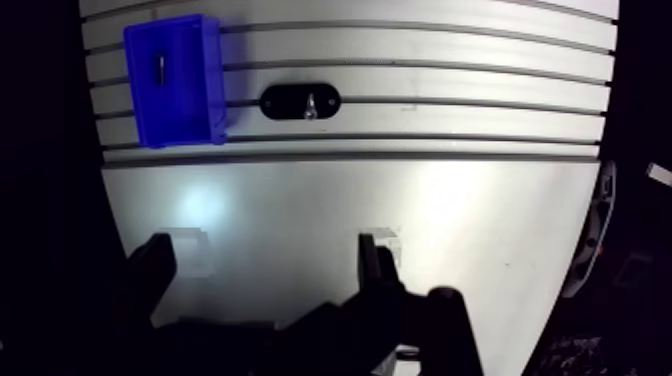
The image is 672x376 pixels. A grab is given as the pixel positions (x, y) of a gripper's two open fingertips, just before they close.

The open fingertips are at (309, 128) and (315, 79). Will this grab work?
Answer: Yes

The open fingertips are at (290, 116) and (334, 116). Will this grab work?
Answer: Yes

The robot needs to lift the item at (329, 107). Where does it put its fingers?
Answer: [[308, 129], [312, 77]]

